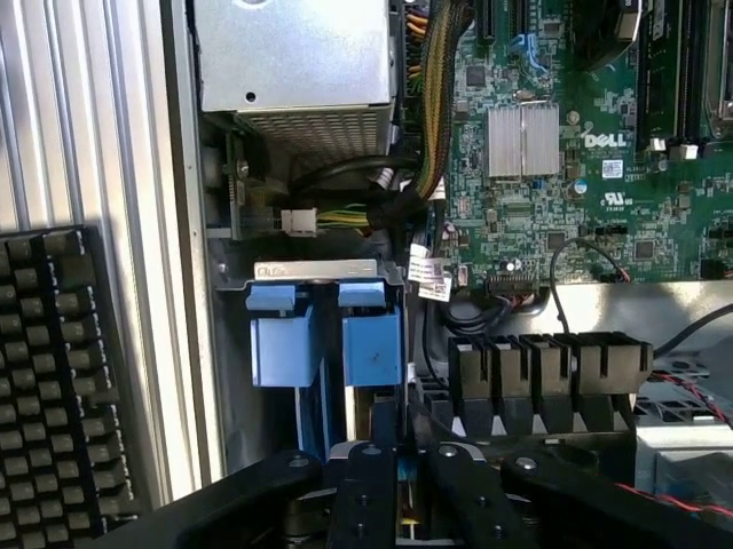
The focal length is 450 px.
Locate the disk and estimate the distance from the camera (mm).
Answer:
[371, 350], 168 mm

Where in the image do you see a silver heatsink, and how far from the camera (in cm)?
[521, 138], 28.1 cm

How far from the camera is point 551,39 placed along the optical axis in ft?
0.93

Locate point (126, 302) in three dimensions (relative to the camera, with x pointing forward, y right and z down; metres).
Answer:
(0.334, -0.179, 0.017)

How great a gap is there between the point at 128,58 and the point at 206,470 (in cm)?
29.2

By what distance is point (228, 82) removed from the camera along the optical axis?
148 millimetres

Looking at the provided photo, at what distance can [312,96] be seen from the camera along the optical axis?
147 millimetres

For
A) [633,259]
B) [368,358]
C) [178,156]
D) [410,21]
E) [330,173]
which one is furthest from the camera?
[633,259]

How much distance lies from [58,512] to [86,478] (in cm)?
3.4

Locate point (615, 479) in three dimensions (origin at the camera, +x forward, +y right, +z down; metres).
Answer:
(0.233, 0.131, 0.105)

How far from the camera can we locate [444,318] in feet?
0.98

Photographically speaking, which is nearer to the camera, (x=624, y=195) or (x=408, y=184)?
(x=408, y=184)

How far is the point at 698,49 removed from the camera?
273 mm

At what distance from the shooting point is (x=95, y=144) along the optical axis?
0.32 m

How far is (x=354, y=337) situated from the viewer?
16.7 centimetres

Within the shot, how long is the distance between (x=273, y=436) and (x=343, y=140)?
0.15 metres

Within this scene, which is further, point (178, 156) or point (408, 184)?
point (408, 184)

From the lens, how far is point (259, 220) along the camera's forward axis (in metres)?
0.18

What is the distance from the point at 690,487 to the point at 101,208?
38.9cm
